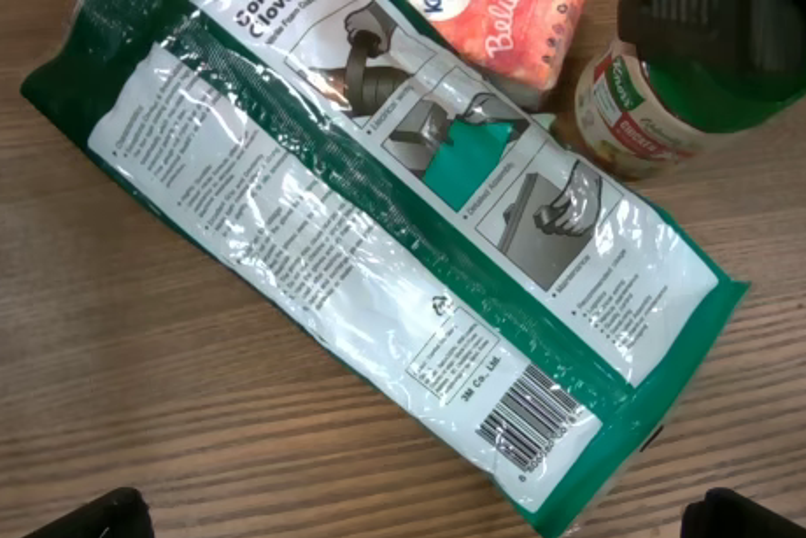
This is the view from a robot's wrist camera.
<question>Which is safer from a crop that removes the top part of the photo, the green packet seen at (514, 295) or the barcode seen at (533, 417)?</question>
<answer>The barcode</answer>
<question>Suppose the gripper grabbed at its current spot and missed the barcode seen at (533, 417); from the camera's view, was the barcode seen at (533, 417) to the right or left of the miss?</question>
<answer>Right</answer>
